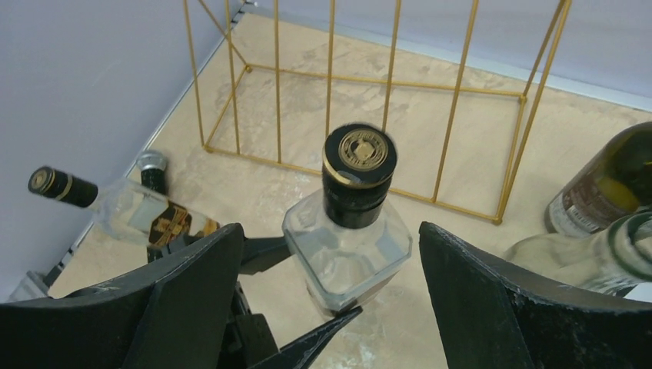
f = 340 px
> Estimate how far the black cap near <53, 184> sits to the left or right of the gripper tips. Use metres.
0.262m left
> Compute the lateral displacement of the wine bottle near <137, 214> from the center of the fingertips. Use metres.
0.224m left
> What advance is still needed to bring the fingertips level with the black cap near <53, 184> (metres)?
0.136m
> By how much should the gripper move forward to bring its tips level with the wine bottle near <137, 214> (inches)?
6.3in
